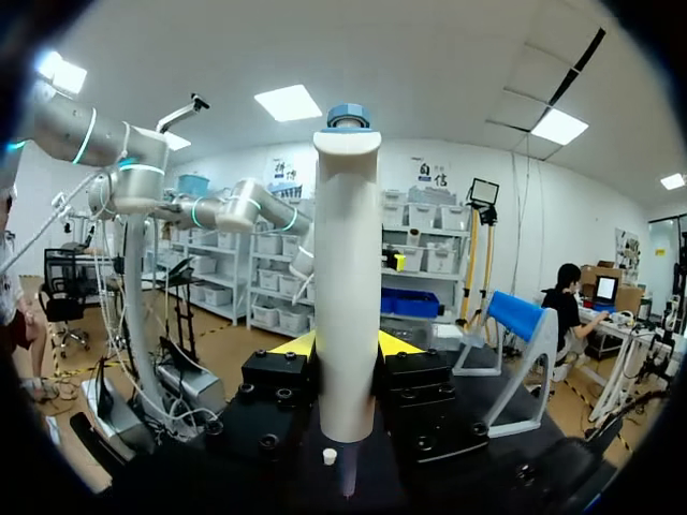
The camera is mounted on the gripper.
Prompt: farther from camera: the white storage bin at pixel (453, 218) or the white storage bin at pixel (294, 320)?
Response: white storage bin at pixel (294, 320)

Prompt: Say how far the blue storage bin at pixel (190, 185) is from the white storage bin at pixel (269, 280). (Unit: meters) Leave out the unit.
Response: 2.126

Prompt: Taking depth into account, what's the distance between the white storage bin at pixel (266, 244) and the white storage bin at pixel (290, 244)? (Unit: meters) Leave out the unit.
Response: 0.297

